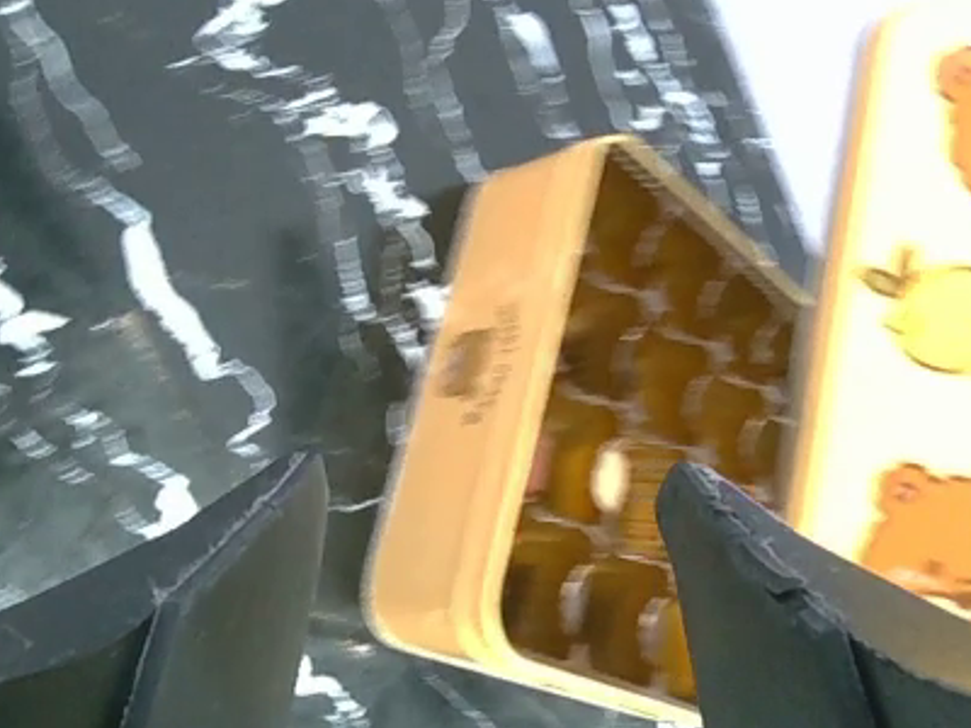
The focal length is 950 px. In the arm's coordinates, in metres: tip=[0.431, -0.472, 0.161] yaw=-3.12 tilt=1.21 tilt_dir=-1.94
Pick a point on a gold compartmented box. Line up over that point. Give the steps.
Gold compartmented box: pixel (612, 345)
Going straight down, the gripper lands at: (109, 495)
Error right in the picture ≈ 0.153 m
Error up in the picture ≈ 0.056 m
Picture right, in the arm's axes = (cos(yaw), sin(yaw)) = (cos(-3.12), sin(-3.12)) = (-1.000, -0.022)
Picture up, in the arm's axes = (-sin(yaw), cos(yaw)) = (0.022, -1.000)
Move = error right × picture right + error up × picture up = 0.153 × (-1.000, -0.022) + 0.056 × (0.022, -1.000) = (-0.152, -0.059) m
Goal = tip + move = (0.431, -0.472) + (-0.152, -0.059) = (0.279, -0.531) m
Length of the move = √((-0.152)² + (-0.059)²) = 0.163 m
Already lined up (within 0.02 m)? 0.163 ≥ 0.02, so no
